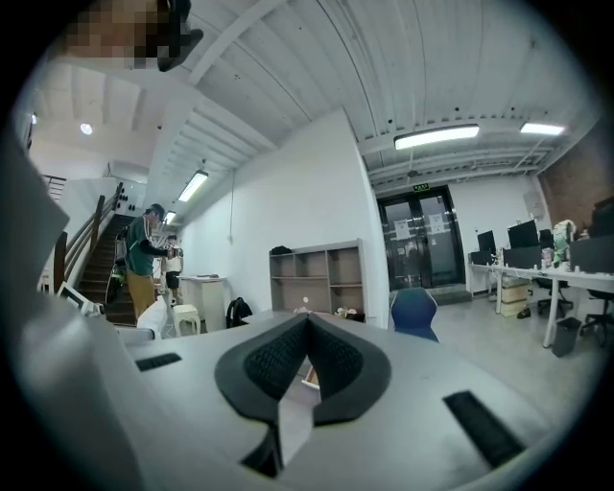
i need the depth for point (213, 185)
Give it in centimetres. 265.3
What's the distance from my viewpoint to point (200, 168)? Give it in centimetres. 207.3
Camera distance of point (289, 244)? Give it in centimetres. 148.5
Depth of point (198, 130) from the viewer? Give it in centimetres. 135.5
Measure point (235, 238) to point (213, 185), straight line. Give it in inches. 63.1
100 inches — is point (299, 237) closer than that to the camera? yes
